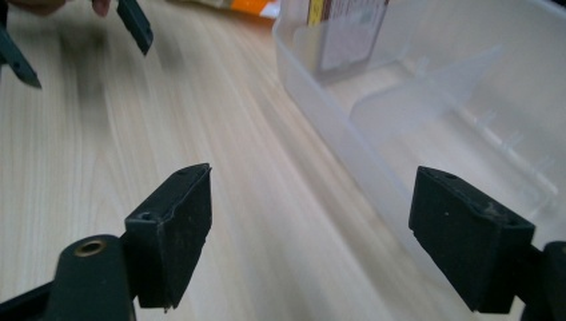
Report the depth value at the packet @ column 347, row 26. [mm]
Looks like 225 millimeters.
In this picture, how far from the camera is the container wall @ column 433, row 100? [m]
Roughly 0.216 meters from the viewpoint.
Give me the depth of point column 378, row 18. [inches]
It's roughly 9.2 inches from the lens.
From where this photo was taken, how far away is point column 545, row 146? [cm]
Roughly 20.9 centimeters from the viewpoint.
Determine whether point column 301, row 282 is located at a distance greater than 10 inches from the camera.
No
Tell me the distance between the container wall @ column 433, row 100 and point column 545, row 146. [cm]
Close to 8.6 centimeters.
